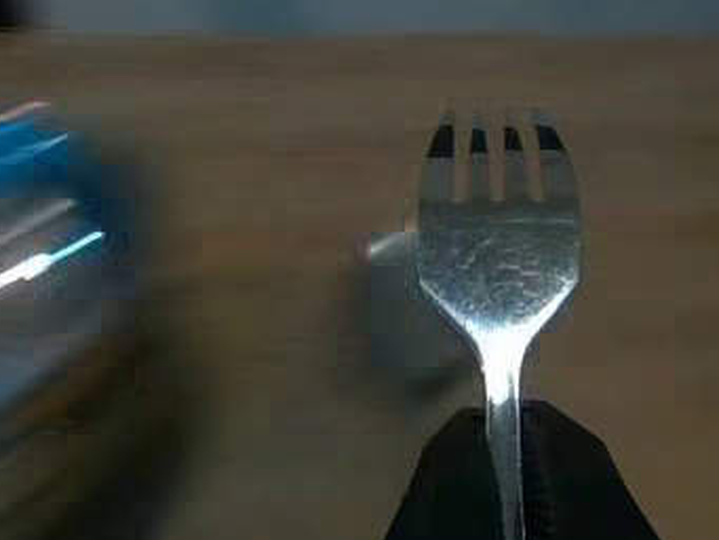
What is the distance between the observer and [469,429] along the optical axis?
9.4 cm

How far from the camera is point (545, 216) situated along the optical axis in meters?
0.128

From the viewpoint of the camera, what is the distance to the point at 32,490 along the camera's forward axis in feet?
0.588

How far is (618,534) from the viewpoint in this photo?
0.075 meters

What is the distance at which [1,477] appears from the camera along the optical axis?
17.4cm

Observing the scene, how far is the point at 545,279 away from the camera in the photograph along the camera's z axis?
0.117m

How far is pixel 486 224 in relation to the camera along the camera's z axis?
0.128 metres

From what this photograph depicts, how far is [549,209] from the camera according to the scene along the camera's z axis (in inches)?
5.10
